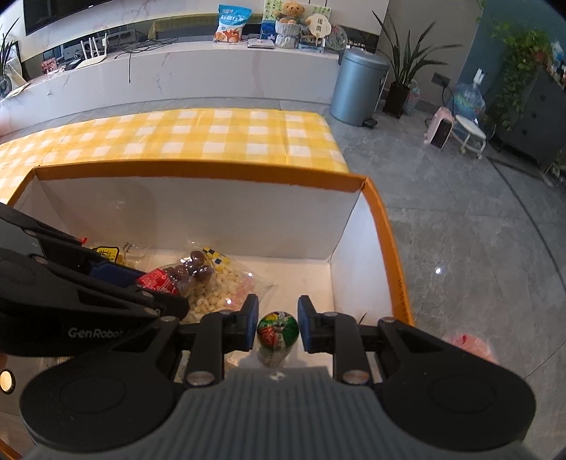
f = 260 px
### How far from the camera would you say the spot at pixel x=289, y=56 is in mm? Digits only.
1161

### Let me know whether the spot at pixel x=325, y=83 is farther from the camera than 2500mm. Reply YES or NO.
NO

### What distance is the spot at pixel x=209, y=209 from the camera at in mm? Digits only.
205

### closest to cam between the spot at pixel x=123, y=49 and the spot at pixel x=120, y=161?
spot at pixel x=120, y=161

